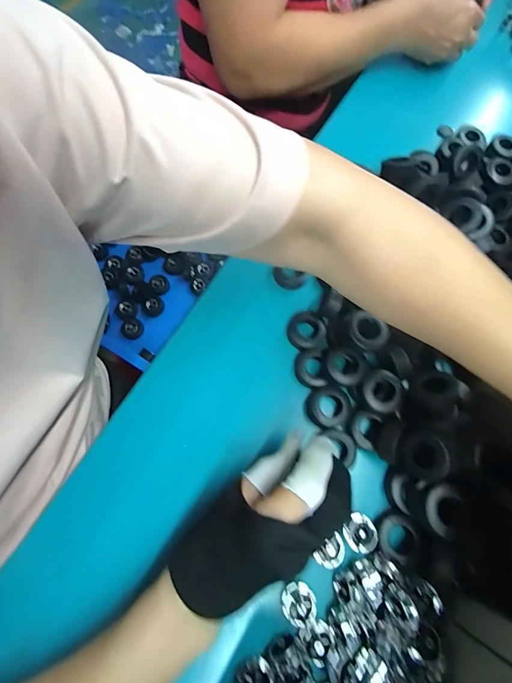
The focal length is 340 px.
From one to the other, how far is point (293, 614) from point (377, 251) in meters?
0.264

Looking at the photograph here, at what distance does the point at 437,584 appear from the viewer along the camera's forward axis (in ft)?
0.811

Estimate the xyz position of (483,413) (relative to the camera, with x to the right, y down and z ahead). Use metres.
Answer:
(0.187, 0.059, 0.275)

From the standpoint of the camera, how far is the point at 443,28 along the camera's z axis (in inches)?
16.51

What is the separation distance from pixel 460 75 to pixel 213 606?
752mm

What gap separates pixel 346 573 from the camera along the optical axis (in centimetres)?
25.7

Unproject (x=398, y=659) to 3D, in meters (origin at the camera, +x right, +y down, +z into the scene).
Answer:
(0.095, 0.212, 0.223)

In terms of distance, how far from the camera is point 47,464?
33.9 centimetres

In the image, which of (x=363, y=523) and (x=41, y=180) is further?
(x=363, y=523)

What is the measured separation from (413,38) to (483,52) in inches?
7.32

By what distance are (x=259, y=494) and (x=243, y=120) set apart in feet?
0.751

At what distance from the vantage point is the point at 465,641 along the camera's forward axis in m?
0.240

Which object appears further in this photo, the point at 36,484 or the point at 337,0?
the point at 337,0

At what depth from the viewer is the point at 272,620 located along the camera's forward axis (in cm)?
25.3

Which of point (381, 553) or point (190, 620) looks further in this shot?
point (381, 553)

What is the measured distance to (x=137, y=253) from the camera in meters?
0.658

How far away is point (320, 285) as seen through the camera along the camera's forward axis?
1.146 feet

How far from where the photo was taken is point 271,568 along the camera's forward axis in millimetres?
194

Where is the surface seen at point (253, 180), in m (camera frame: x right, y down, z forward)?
(-0.001, -0.085, 0.177)

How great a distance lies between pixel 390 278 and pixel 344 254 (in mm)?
31

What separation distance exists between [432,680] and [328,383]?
0.217 metres

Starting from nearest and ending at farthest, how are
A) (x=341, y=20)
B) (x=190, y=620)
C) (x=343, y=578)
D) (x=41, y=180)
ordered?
(x=41, y=180)
(x=190, y=620)
(x=343, y=578)
(x=341, y=20)

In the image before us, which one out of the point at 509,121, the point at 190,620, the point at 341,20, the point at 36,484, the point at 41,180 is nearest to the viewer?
the point at 41,180
